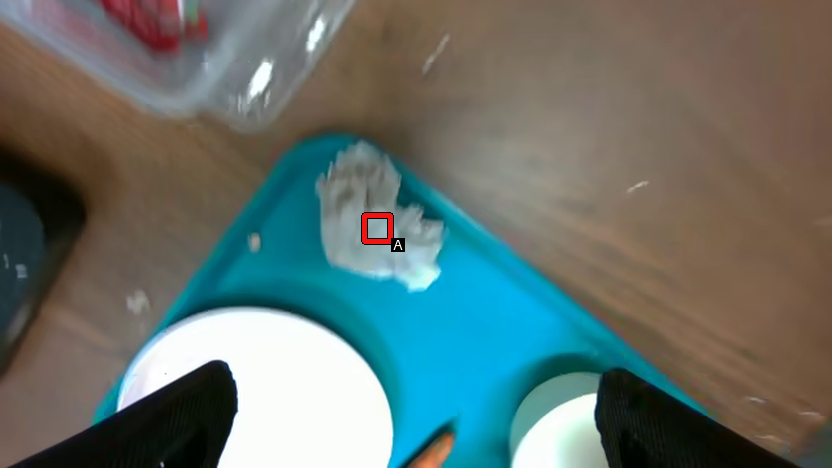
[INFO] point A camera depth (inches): 9.8
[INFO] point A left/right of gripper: left
